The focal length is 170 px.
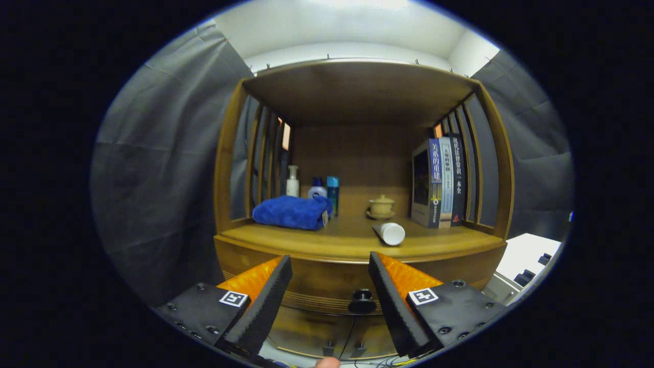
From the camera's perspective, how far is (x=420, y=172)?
0.431m

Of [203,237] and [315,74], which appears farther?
[203,237]

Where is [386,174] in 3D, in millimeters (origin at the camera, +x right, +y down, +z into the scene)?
(192, -68, 568)

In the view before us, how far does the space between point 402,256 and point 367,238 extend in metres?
0.099

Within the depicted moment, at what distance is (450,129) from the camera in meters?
0.388

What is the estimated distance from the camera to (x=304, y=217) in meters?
0.340

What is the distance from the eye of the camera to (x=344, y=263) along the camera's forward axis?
0.656 feet

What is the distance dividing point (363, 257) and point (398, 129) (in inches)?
21.82

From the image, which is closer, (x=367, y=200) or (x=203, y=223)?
(x=367, y=200)

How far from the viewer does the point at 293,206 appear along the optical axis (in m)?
0.374

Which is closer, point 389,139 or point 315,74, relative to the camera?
point 315,74

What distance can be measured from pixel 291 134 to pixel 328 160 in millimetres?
189

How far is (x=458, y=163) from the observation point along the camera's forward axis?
33.5 cm

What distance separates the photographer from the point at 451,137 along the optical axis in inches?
13.34

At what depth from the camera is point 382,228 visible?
0.267 meters

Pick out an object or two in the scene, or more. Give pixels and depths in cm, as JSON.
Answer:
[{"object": "slim blue bottle", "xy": [333, 192], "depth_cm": 53.8}, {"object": "white cylinder", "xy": [391, 233], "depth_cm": 24.2}, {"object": "white pump bottle", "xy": [293, 181], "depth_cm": 56.6}, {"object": "wooden cabinet", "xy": [230, 168], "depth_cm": 29.4}, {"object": "folded blue towel", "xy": [292, 212], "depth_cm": 35.1}, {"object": "drawer", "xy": [317, 283], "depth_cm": 20.6}]

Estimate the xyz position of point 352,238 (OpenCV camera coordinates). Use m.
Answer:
(0.039, 0.101, 0.297)

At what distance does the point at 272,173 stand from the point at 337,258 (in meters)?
0.361
